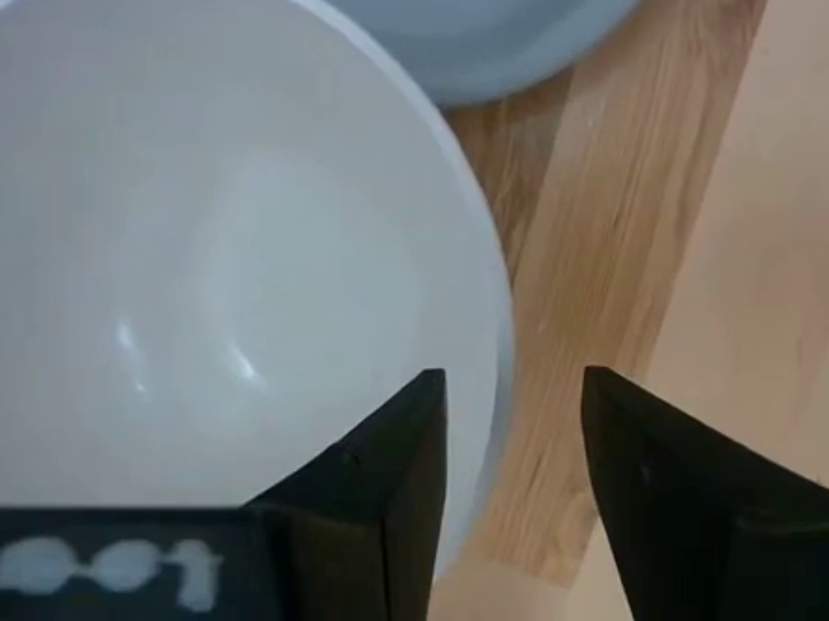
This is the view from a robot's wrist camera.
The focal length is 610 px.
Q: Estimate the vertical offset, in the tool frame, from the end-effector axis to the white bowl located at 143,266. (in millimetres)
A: 5 mm up.
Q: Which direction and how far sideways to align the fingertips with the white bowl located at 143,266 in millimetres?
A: Just about 99 mm left.
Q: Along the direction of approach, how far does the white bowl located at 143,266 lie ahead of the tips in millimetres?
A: That'd be 61 mm.
